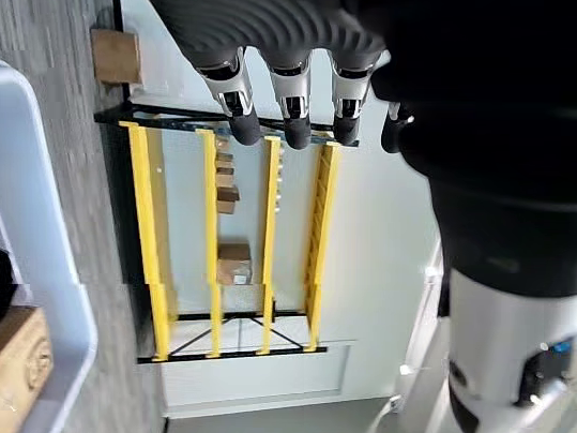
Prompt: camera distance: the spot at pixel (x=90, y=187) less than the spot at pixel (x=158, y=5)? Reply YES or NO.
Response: NO

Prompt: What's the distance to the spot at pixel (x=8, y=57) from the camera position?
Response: 0.93 m

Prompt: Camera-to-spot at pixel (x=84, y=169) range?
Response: 1.30 m

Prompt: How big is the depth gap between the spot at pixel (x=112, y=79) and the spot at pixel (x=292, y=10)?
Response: 1.37 m

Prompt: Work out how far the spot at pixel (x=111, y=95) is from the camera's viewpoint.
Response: 1.51 m

